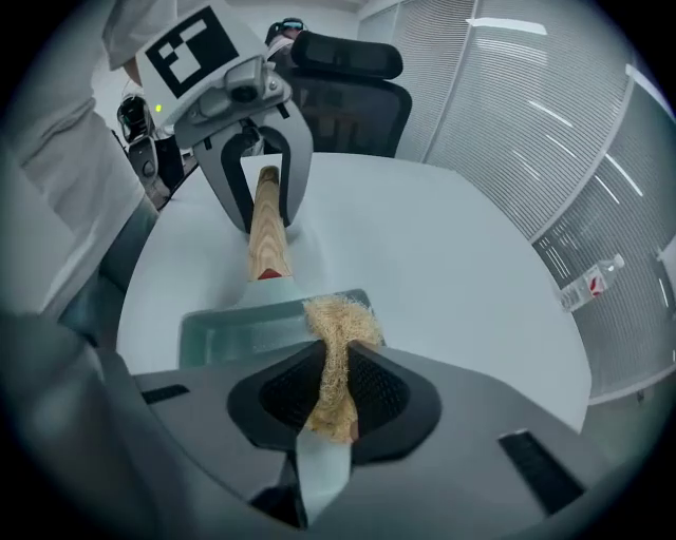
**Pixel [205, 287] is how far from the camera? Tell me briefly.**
I'd estimate 14.1 centimeters.

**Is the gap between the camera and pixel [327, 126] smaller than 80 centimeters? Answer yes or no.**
yes

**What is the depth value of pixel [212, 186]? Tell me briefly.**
Estimated at 10.9 centimeters.

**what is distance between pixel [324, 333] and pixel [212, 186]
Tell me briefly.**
Just about 15.5 centimeters.

